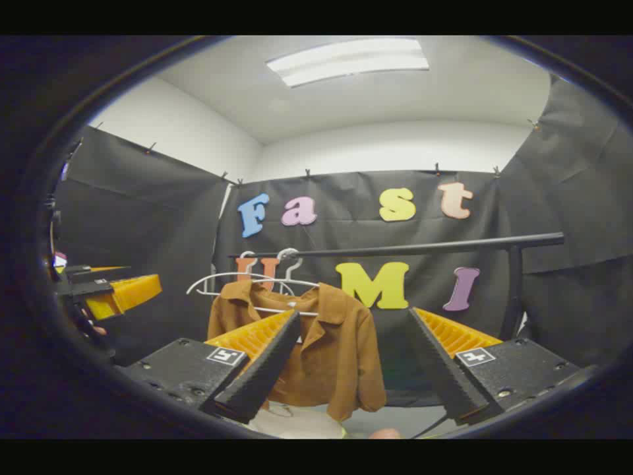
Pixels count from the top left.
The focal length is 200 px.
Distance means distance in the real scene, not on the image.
[request] Please give distance of the spot at [206, 221] from the spot at [361, 210].
[reply] 0.893m.
[request] Work out how far the spot at [223, 264] is from the camera's viewpoint.
[reply] 1.035m.
[request] Next: the spot at [408, 143] or the spot at [420, 386], which is closer to the camera?
[reply] The spot at [420, 386].
[request] What's the range from the camera to the spot at [206, 221]?
[reply] 1.026m.
